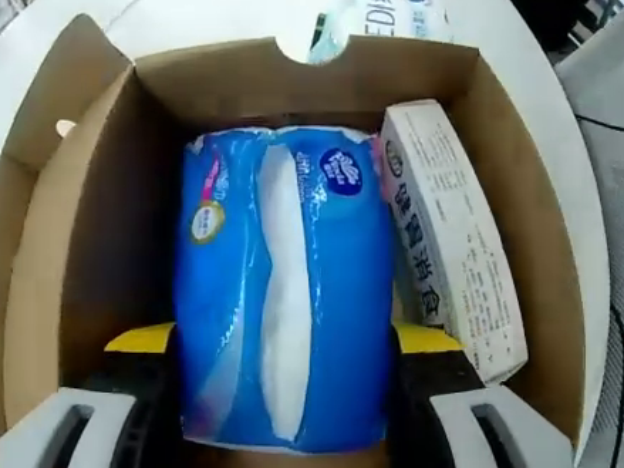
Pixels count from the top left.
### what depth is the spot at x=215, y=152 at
11.7 cm

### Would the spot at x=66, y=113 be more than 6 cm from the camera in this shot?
Yes

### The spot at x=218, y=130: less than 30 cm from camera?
Yes

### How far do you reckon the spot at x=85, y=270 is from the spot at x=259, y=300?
5.8 cm

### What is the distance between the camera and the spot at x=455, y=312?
9.1 cm

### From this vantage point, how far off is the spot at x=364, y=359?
9.4 cm

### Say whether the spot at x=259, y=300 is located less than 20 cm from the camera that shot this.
Yes

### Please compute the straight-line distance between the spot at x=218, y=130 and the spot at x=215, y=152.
2.3 cm

